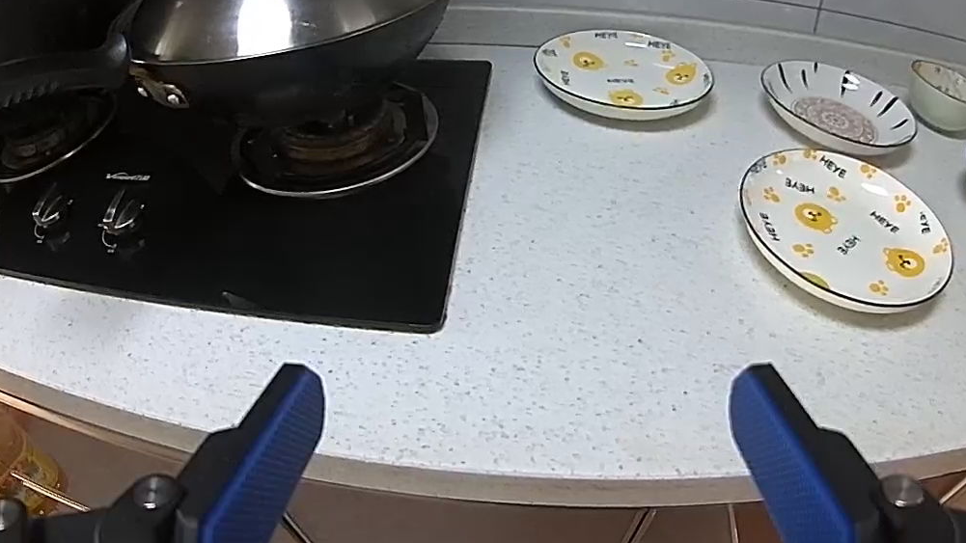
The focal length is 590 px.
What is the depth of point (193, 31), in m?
0.369
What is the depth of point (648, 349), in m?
0.375
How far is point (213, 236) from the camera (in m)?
0.435
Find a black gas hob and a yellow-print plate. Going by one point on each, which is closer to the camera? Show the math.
Black gas hob: pixel (201, 241), depth ≈ 43.0 cm
Yellow-print plate: pixel (630, 76), depth ≈ 67.7 cm
Comparison: 43.0 < 67.7
Closer: black gas hob
